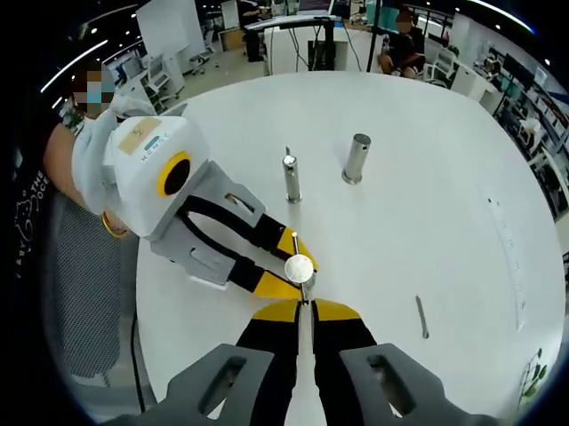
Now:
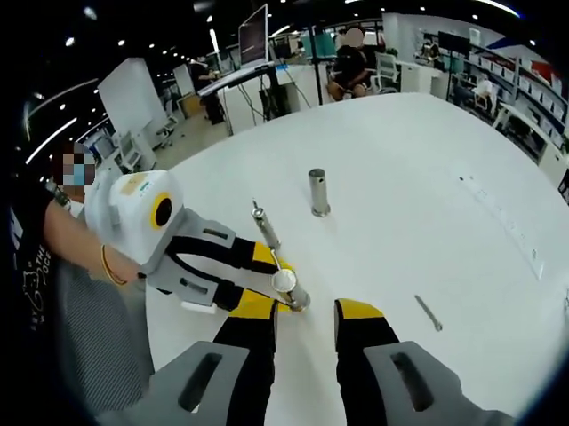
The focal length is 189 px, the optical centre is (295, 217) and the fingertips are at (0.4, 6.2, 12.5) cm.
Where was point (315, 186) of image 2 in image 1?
[356, 151]
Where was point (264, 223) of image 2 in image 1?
[293, 174]
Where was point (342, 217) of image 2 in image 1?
[371, 191]
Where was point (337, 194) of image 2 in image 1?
[372, 166]
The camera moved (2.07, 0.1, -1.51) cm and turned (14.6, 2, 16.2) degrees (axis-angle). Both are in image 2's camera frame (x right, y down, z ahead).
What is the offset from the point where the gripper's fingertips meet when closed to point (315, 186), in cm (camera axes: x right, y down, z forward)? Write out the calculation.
Same point in image 1: (356, 151)
Lens distortion: too large to triangulate
Depth by eye ≈ 21.8 cm
Right of the camera = (x − centre x) × depth / focal length = (315 − 295) × 21.8 / 189 = 2.3 cm
Down from the camera = (y − centre y) × depth / focal length = (186 − 217) × 21.8 / 189 = -3.6 cm
Offset = (right, down, depth) − fingertips = (2.3, -3.6, 21.8) − (0.4, 6.2, 12.5) = (1.9, -9.8, 9.3) cm
Between the fingers? no
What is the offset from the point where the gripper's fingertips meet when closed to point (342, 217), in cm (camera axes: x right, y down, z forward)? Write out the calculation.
Same point in image 1: (371, 191)
Lens distortion: too large to triangulate
Depth by eye ≈ 24.4 cm
Right of the camera ≈ 6.2 cm
Down from the camera ≈ 0.1 cm
Offset = (right, down, depth) − fingertips = (6.2, 0.1, 24.4) − (0.4, 6.2, 12.5) = (5.8, -6.1, 11.9) cm
Between the fingers? no
